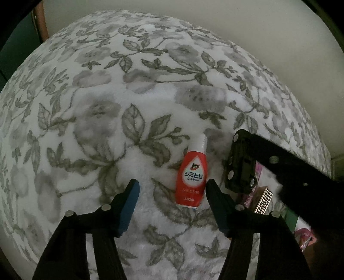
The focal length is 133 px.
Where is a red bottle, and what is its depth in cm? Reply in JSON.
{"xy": [190, 180], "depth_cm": 11.6}
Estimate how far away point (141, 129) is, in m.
0.138
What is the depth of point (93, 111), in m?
0.133
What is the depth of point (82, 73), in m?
0.148
